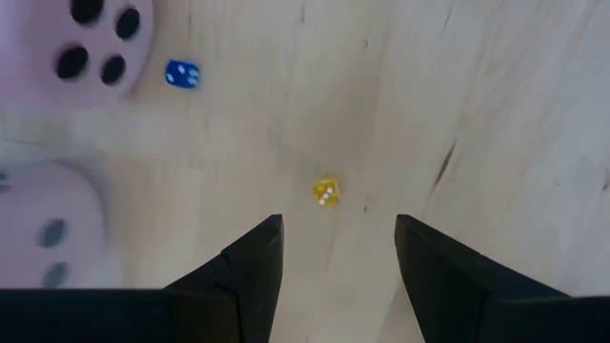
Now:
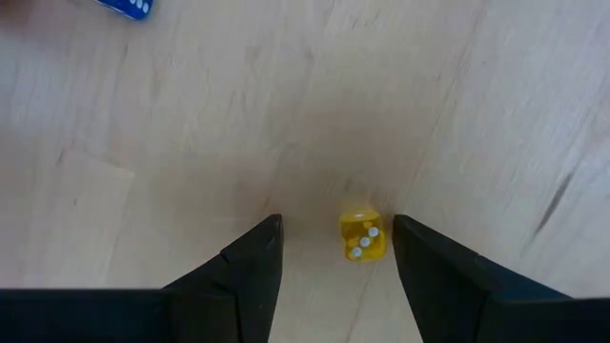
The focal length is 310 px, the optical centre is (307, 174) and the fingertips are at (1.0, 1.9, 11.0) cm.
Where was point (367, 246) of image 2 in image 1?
[327, 198]
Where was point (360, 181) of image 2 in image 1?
[325, 165]
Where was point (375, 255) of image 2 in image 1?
[333, 204]
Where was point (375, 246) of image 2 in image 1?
[332, 198]
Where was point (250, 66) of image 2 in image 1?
[253, 104]
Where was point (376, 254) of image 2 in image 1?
[334, 203]
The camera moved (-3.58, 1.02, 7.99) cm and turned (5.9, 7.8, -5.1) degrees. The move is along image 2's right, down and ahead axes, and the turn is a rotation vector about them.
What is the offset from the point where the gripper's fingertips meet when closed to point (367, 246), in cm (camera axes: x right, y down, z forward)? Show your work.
Match in image 1: (327, 198)
Lens distortion: small
With the camera's turn undone = (327, 198) rotated by (-5.9, -7.8, 5.1) degrees = (281, 230)
Parallax in x = 281 - 367 = -86 px
Pixels from centre = 281 - 307 = -26 px
Depth = (focal length * move right - pixels from centre * move ahead) / parallax = (310 * (-3.58) - (-26) * 7.99) / (-86) = (-1109.8 - (-207.74)) / (-86) = -902.06 / (-86) = 10.5 cm
Right of the camera = (x - centre x) * depth / focal length = (367 - 307) * 10.5 / 310 = 2.0 cm
Down from the camera = (y - centre y) * depth / focal length = (246 - 174) * 10.5 / 310 = 2.4 cm
From the fingertips = (right, down, depth) - fingertips = (2.0, 2.4, 10.5) - (1.0, 1.9, 11.0) = (1.0, 0.5, -0.5) cm
Between the fingers? yes
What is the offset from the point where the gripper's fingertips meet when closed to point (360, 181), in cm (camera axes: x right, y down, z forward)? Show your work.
Match in image 1: (325, 165)
Lens distortion: small
With the camera's turn undone = (325, 165) rotated by (-5.9, -7.8, 5.1) degrees = (282, 197)
Parallax in x = 282 - 360 = -78 px
Pixels from centre = 282 - 307 = -25 px
Depth = (focal length * move right - pixels from centre * move ahead) / parallax = (310 * (-3.58) - (-25) * 7.99) / (-78) = (-1109.8 - (-199.75)) / (-78) = -910.05 / (-78) = 11.7 cm
Right of the camera = (x - centre x) * depth / focal length = (360 - 307) * 11.7 / 310 = 2.0 cm
Down from the camera = (y - centre y) * depth / focal length = (181 - 174) * 11.7 / 310 = 0.3 cm
From the fingertips = (right, down, depth) - fingertips = (2.0, 0.3, 11.7) - (1.0, 1.9, 11.0) = (1.0, -1.6, 0.7) cm
Between the fingers? maybe
